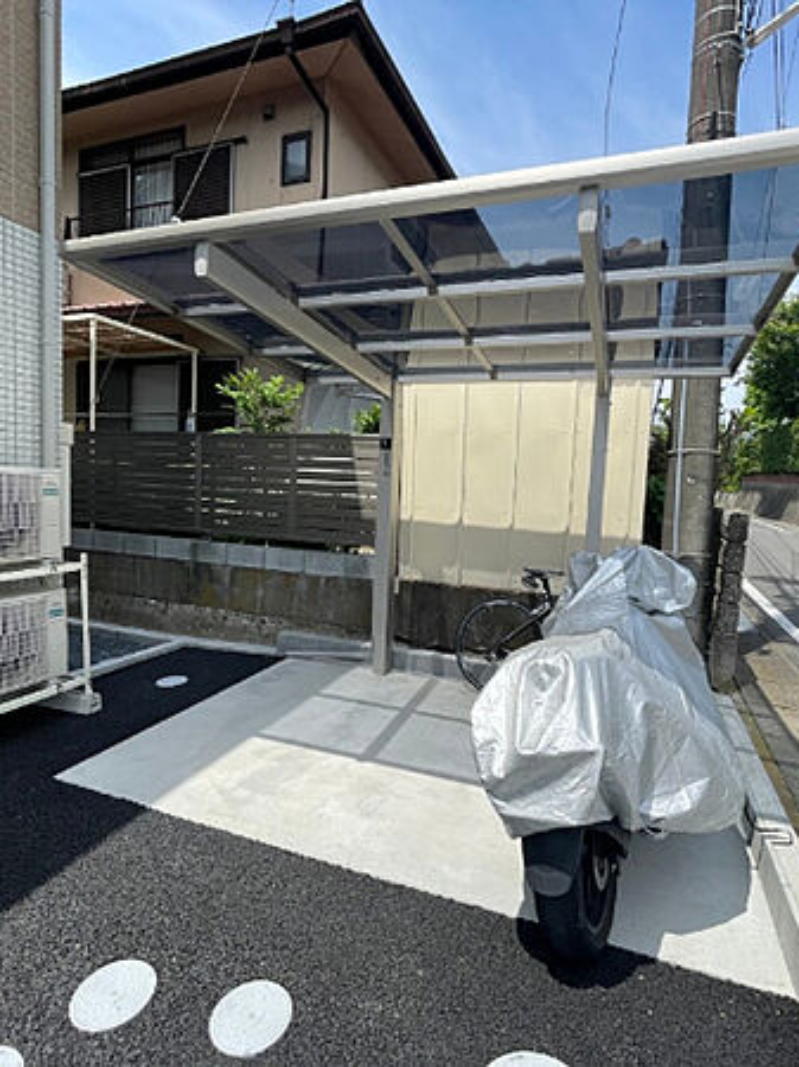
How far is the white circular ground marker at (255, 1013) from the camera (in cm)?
175.7
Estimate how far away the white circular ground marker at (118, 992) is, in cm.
181.1
